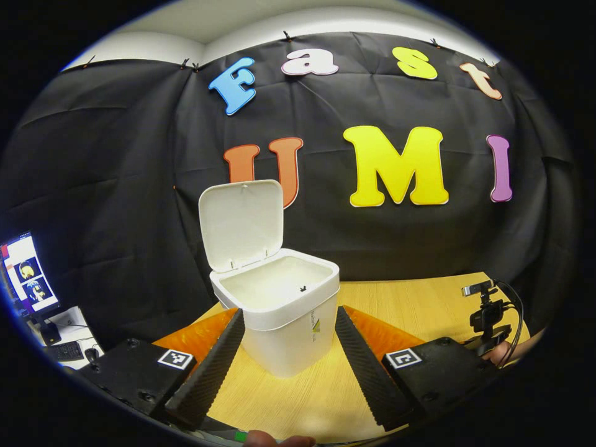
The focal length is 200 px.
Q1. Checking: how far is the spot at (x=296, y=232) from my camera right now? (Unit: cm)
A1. 71.3 cm

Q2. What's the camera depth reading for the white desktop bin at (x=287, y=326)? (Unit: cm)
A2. 27.3 cm

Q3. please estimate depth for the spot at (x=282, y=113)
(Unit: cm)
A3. 63.1 cm

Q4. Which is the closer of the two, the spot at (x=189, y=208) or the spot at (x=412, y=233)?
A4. The spot at (x=412, y=233)

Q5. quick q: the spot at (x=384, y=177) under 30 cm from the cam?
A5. Nope

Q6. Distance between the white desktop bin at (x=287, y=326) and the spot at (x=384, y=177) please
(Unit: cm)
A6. 55.6 cm

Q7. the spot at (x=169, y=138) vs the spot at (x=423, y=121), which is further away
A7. The spot at (x=169, y=138)

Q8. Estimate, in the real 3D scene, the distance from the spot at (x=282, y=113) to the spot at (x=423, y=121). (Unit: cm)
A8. 51.1 cm

